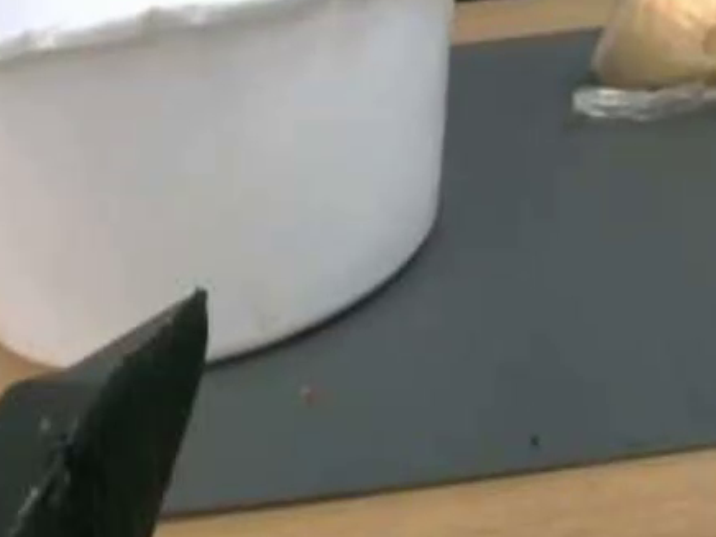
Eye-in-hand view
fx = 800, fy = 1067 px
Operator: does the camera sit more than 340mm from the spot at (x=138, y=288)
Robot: no
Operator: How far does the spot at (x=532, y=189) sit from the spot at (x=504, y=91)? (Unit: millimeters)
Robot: 125
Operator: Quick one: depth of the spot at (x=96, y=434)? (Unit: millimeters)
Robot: 102
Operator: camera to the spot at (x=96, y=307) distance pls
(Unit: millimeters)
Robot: 268
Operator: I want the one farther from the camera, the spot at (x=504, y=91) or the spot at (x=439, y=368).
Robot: spot at (x=504, y=91)
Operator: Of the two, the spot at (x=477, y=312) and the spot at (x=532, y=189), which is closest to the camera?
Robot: spot at (x=477, y=312)
